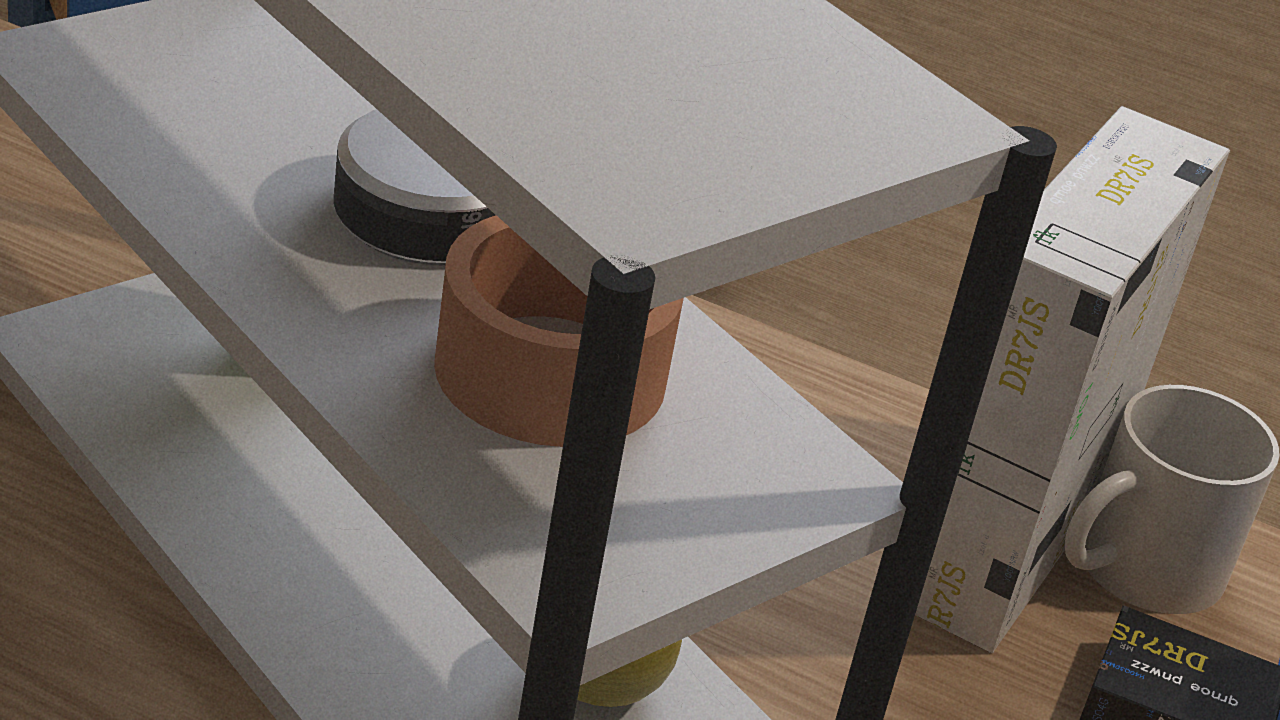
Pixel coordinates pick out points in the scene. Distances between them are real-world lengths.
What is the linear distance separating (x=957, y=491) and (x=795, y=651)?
0.358 feet

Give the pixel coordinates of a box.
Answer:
(1068, 364)

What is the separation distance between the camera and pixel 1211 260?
3.17 metres

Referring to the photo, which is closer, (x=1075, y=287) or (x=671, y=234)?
(x=671, y=234)

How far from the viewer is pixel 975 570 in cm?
107.0

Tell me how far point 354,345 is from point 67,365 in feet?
0.94

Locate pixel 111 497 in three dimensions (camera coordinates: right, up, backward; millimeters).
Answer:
(-252, -66, -1069)

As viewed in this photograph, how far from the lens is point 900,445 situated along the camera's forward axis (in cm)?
121.1

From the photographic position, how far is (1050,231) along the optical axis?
996 mm

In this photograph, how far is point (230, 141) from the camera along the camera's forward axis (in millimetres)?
1013

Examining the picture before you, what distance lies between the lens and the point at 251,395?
113.5cm

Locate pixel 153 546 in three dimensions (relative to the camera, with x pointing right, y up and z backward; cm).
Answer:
(-22.7, -8.7, -104.5)

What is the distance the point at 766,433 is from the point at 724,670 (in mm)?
192

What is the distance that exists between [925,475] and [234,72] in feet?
1.32

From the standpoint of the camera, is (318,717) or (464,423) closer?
(464,423)

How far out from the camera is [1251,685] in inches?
41.74

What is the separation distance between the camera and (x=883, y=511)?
87.3 cm
